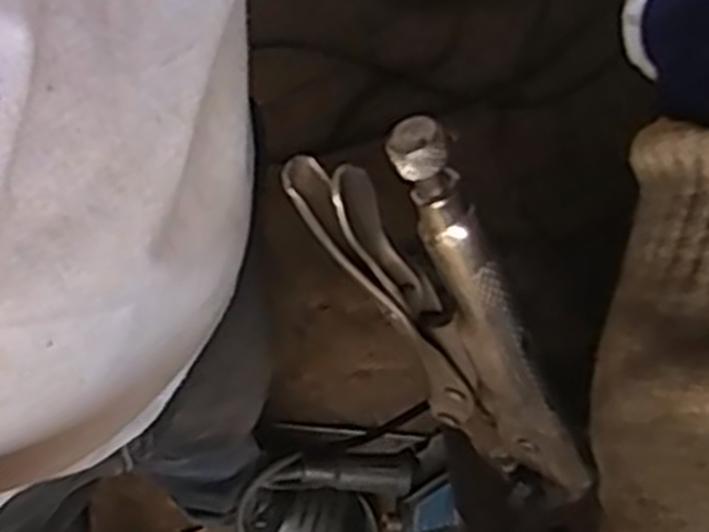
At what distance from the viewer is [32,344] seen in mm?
269

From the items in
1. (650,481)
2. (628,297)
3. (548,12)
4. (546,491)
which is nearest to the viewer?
(650,481)

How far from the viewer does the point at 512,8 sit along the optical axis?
1599 millimetres

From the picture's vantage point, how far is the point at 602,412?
0.687 ft

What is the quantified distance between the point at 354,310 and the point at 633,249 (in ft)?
3.662

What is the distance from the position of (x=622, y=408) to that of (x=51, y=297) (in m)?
0.152

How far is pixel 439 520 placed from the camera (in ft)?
2.626

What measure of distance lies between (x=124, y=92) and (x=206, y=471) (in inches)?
31.40

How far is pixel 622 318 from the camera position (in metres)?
0.212

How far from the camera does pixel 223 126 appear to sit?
0.307 m

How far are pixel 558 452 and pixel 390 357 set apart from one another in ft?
3.269

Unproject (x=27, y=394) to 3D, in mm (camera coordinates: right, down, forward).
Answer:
(-100, 39, 283)

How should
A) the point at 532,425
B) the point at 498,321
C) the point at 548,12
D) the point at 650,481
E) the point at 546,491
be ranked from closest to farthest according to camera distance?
the point at 650,481, the point at 498,321, the point at 532,425, the point at 546,491, the point at 548,12

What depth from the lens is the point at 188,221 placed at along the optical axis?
0.971 feet

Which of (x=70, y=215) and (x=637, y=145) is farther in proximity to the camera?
(x=70, y=215)

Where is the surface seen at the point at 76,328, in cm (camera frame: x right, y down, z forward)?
(-8.3, 1.8, 27.6)

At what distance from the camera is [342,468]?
823mm

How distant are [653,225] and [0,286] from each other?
0.543ft

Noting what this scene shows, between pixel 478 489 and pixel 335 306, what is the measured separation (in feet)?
3.233

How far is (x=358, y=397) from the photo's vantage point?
1276 mm

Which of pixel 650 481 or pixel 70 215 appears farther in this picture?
pixel 70 215

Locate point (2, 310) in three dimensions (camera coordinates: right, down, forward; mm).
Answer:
(-93, 12, 246)

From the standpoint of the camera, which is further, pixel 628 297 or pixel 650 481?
pixel 628 297
